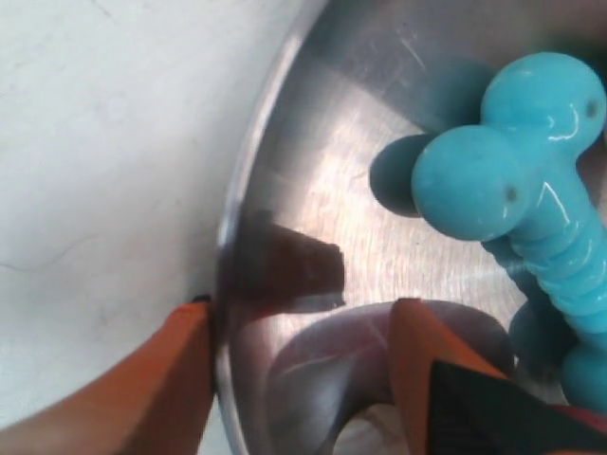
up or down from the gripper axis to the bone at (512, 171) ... up
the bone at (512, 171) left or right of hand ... right
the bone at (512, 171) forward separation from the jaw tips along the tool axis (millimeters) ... 10
